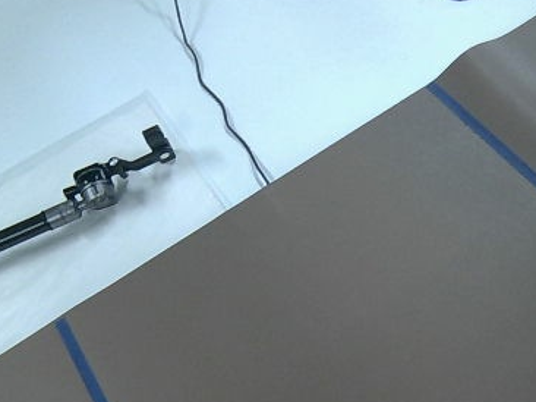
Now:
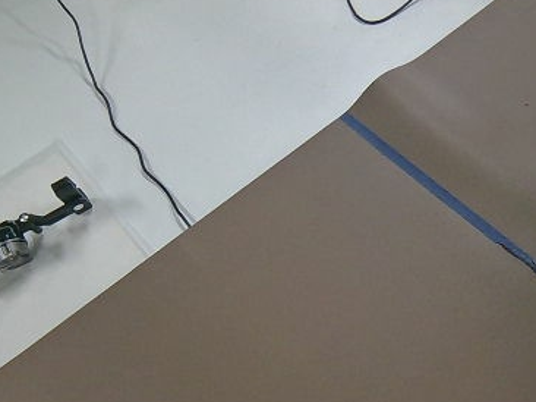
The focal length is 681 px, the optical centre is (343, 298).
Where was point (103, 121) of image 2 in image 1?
[190, 75]
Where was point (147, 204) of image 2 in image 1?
[228, 159]
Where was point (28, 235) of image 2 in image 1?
[115, 179]
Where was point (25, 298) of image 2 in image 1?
[108, 238]
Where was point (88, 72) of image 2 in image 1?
[179, 28]
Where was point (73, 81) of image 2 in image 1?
[164, 36]
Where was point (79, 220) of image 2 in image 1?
[163, 169]
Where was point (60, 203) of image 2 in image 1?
[148, 150]
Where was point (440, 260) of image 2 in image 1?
[514, 230]
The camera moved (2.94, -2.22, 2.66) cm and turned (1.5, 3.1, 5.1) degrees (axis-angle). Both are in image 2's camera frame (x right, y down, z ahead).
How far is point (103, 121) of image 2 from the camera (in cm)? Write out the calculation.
Match in image 1: (190, 75)
Lens distortion: small
Corrected for the turn = (190, 75) rotated by (-1.5, -3.1, -5.1) degrees = (134, 108)
Parallax in x = 134 - 103 = 31 px
Pixels from centre = 134 - 343 = -209 px
Depth = (focal length × move right - pixels from centre × move ahead) / parallax = (681 × 2.94 - (-209) × 2.66) / 31 = (2002.14 - (-555.94)) / 31 = 2558.08 / 31 = 82.5 cm
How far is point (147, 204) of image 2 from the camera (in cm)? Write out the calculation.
Match in image 1: (228, 159)
Lens distortion: small
Corrected for the turn = (228, 159) rotated by (-1.5, -3.1, -5.1) degrees = (179, 188)
Parallax in x = 179 - 147 = 32 px
Pixels from centre = 179 - 343 = -164 px
Depth = (focal length × move right - pixels from centre × move ahead) / parallax = (681 × 2.94 - (-164) × 2.66) / 32 = (2002.14 - (-436.24)) / 32 = 2438.38 / 32 = 76.2 cm
